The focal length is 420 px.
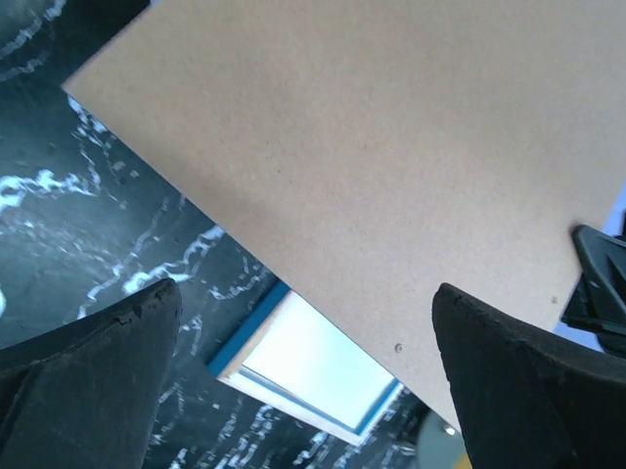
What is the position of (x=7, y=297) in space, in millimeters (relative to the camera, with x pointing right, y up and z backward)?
(-197, -41, -268)

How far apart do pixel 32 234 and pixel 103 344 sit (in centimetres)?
21.4

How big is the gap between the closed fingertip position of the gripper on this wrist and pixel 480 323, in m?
0.062

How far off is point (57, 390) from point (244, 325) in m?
0.333

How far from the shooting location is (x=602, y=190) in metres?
0.313

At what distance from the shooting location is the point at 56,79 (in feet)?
0.791

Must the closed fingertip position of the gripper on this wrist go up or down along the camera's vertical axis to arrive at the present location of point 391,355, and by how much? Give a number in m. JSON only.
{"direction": "down", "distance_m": 0.043}

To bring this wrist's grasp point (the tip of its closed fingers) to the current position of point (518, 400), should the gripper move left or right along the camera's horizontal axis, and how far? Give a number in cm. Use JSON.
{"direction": "right", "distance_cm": 4.6}

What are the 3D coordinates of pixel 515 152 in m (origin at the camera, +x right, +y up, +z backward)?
(0.126, 0.051, -0.262)

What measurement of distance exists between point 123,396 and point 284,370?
0.375 meters

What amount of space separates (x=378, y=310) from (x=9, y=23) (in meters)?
0.243

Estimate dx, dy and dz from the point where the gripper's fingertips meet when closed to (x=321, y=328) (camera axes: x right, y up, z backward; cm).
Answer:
(1.2, -8.7, -32.8)

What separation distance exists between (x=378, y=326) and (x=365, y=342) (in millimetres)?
11

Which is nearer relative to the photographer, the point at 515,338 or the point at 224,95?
the point at 515,338

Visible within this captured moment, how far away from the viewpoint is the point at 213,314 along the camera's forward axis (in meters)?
0.380

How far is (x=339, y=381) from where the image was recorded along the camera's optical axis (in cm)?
54.5

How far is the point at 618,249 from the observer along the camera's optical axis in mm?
317

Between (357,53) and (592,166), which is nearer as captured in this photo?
(357,53)

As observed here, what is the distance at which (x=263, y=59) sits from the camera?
18.0 centimetres

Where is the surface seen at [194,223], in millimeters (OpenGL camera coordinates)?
(-93, 9, -332)

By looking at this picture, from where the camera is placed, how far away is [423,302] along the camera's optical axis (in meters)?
0.227

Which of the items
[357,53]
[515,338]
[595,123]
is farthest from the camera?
[595,123]

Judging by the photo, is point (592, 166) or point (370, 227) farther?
point (592, 166)

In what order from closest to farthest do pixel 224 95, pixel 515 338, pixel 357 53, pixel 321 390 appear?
pixel 515 338, pixel 224 95, pixel 357 53, pixel 321 390

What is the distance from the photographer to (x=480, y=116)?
0.245 meters

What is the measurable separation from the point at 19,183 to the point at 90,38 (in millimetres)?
95

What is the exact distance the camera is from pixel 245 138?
0.581ft
